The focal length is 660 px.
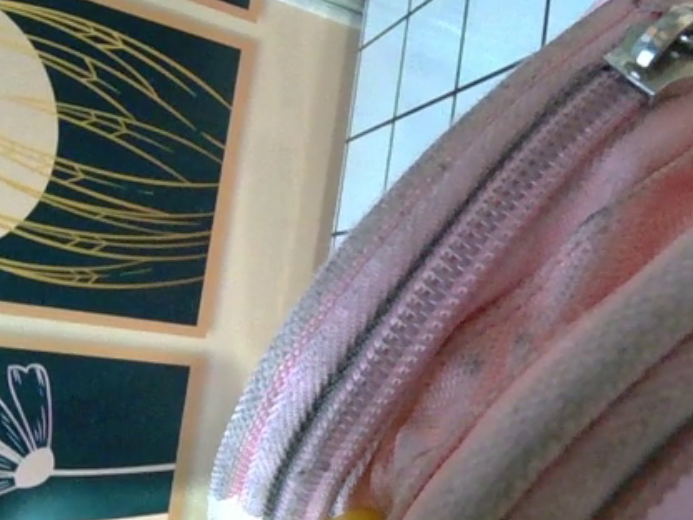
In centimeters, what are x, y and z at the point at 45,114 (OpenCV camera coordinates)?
(-29.1, -14.1, 66.0)

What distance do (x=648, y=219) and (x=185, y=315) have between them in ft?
2.195

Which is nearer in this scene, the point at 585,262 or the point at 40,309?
the point at 585,262

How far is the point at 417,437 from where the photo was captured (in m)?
0.076

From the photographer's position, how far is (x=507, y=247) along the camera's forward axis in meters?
0.074

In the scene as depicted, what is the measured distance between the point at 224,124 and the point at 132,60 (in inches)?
4.29

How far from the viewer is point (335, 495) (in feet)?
0.270

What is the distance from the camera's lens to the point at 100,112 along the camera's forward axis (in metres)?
0.680

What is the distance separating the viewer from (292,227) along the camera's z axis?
75.2 centimetres

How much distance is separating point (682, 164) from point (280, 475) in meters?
0.061

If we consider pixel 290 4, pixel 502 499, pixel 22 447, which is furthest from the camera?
pixel 290 4

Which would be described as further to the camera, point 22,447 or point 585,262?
point 22,447

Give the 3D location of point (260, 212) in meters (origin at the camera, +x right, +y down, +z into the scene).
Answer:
(-0.094, -0.052, 0.740)

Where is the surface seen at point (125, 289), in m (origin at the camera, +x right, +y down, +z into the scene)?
(-0.225, 0.031, 0.683)

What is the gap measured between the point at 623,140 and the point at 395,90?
56.5cm

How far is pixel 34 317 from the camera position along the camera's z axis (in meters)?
0.648

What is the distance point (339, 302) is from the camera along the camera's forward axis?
0.256 ft

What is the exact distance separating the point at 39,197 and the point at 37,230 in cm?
3.2

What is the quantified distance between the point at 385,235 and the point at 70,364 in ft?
2.143

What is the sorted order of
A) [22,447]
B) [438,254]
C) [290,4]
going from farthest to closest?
[290,4], [22,447], [438,254]

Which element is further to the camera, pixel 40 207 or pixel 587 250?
pixel 40 207

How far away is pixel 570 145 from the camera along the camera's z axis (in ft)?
0.237

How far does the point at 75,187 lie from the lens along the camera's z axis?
668mm
